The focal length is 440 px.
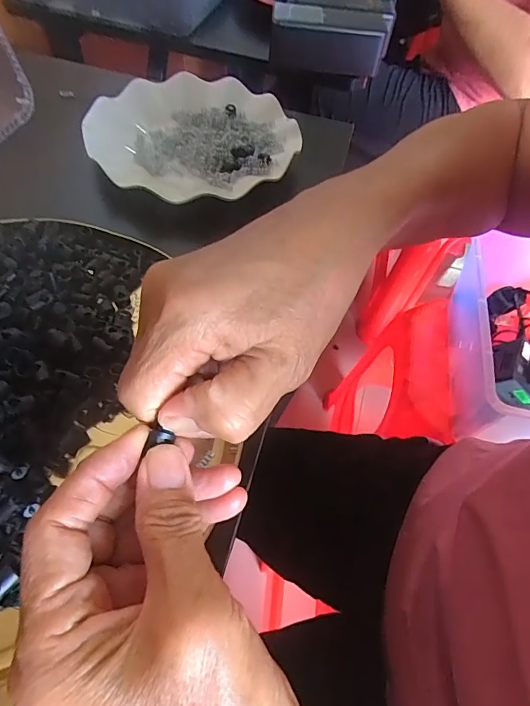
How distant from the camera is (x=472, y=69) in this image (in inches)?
28.21

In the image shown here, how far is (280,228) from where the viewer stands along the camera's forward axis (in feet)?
0.578

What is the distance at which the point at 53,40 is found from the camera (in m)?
0.612

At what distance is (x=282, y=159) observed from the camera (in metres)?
0.384

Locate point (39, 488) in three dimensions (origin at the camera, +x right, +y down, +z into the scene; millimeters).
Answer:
(-120, 72, 235)

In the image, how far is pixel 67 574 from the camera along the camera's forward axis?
14.0cm

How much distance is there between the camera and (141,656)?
128mm

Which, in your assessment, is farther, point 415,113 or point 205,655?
point 415,113

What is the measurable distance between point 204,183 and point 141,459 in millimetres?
286

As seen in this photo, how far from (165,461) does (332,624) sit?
1.221ft

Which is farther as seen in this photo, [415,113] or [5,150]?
[415,113]

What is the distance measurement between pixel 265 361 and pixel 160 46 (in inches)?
23.69

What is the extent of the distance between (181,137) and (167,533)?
1.225 ft

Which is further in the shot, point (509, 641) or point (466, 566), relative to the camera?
point (466, 566)

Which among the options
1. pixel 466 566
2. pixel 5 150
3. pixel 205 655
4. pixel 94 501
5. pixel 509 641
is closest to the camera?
pixel 205 655

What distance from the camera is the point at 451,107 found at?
79.6 cm

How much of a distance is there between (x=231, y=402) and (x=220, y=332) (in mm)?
26

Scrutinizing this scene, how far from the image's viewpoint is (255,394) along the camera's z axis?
0.160m

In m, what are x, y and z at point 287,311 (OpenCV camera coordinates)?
(0.008, -0.015, 0.162)

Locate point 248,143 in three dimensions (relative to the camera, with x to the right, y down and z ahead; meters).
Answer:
(-0.015, -0.190, 0.401)

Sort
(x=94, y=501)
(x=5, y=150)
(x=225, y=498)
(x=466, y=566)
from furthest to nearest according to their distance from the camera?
(x=5, y=150), (x=466, y=566), (x=225, y=498), (x=94, y=501)

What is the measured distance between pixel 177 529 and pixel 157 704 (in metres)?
0.047

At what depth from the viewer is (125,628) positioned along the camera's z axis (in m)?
0.137
